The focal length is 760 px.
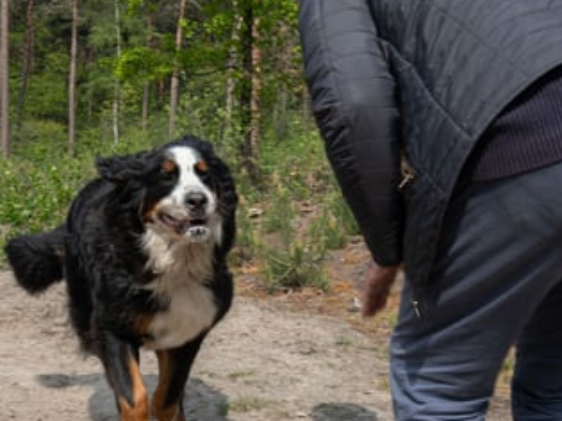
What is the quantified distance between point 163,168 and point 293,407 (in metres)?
1.68

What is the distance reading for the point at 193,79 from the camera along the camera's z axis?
16.1 meters

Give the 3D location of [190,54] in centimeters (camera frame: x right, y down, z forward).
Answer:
(-176, -300, 1454)

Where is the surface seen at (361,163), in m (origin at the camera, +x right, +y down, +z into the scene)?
(0.20, -0.12, 2.03)

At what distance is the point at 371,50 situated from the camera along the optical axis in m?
2.03

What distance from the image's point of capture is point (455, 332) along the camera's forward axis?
2.01 metres

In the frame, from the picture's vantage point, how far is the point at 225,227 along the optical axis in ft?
11.2

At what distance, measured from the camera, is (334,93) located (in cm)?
199

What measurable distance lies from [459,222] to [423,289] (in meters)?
0.21

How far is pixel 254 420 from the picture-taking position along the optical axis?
3980 millimetres

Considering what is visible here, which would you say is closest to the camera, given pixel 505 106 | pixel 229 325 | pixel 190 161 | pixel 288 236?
pixel 505 106

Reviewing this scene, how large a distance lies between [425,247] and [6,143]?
21.3 meters

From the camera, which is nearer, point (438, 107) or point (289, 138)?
point (438, 107)

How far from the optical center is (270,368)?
191 inches

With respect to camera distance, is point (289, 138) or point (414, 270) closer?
point (414, 270)

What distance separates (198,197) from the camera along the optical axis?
313 centimetres

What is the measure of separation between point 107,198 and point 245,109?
25.8ft

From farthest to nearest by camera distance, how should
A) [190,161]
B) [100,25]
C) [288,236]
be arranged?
1. [100,25]
2. [288,236]
3. [190,161]

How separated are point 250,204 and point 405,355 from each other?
793 centimetres

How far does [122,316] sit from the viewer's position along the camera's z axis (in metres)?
3.16

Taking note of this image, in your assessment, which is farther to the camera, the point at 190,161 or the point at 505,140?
the point at 190,161

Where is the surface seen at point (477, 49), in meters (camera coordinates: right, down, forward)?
(0.44, -0.38, 1.90)

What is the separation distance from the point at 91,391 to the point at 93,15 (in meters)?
37.0
